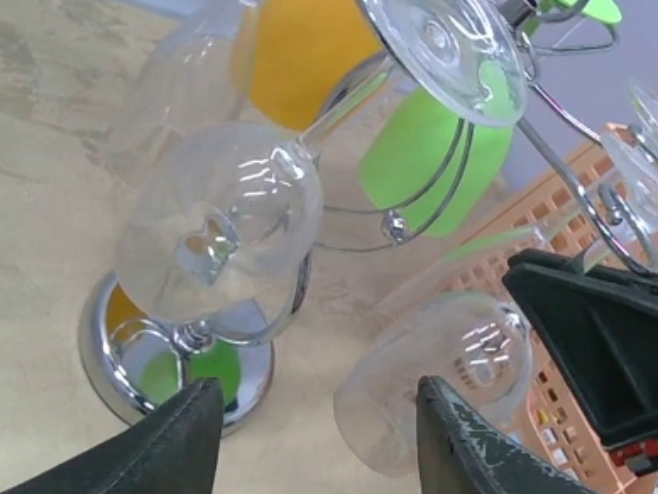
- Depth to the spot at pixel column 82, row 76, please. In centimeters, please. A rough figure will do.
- approximately 58 cm
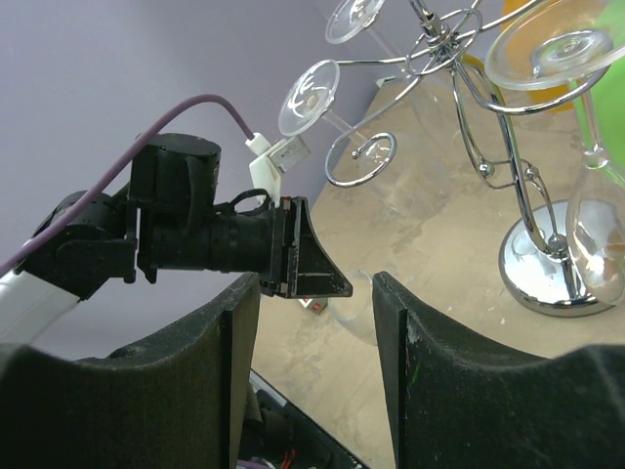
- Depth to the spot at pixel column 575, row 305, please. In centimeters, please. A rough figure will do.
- approximately 40 cm
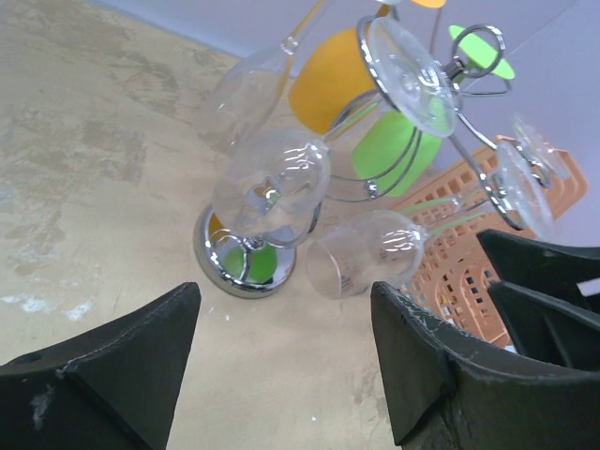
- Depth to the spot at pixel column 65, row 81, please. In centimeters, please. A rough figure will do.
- approximately 45 cm
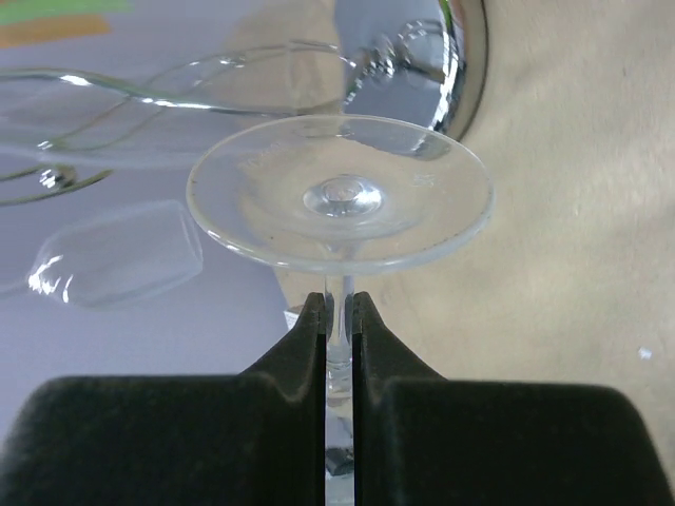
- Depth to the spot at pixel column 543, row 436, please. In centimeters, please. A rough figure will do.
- approximately 3 cm
